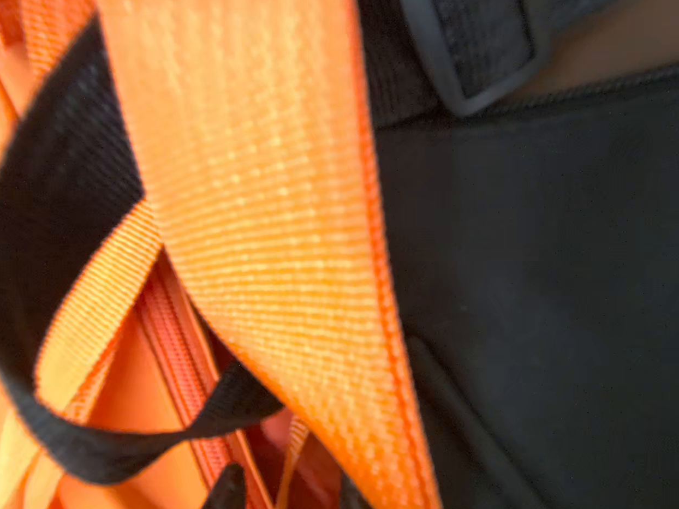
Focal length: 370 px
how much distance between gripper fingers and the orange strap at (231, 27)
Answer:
Distance is 0.094 metres.
